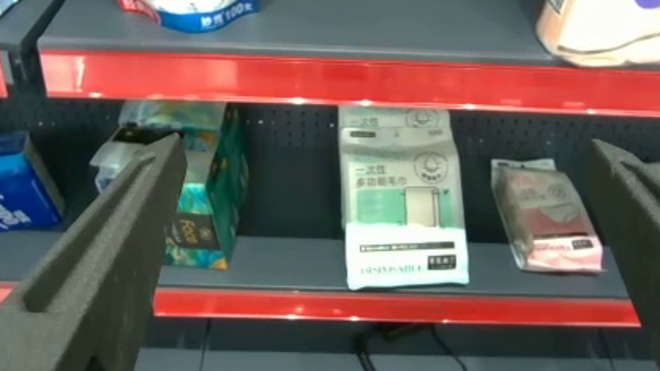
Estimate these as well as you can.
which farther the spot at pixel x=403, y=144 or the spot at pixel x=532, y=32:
The spot at pixel x=403, y=144.
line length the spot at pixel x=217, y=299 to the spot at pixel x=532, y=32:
50.5 centimetres.
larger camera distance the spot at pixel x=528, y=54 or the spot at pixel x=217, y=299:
The spot at pixel x=217, y=299.
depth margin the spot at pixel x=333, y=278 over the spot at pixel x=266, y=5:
24.1 centimetres.
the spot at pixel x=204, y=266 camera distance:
72.1 centimetres.
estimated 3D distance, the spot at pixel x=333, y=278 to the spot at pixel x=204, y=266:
17.8 centimetres.
